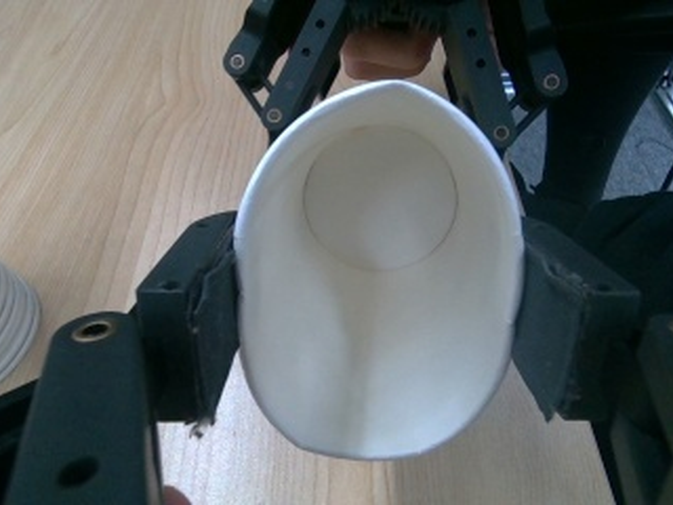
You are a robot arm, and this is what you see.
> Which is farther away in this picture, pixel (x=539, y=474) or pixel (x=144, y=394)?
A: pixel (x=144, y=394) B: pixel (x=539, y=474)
B: pixel (x=539, y=474)
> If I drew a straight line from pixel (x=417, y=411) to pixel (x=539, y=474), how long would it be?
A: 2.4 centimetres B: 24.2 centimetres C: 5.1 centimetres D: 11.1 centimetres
D: 11.1 centimetres
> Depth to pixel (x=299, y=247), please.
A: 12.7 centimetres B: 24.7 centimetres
A: 12.7 centimetres
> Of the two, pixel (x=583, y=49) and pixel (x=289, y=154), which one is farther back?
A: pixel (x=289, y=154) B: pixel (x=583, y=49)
B: pixel (x=583, y=49)
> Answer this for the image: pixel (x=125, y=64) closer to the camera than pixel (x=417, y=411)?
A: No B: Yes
A: No
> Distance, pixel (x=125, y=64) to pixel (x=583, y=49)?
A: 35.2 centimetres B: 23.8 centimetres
A: 35.2 centimetres
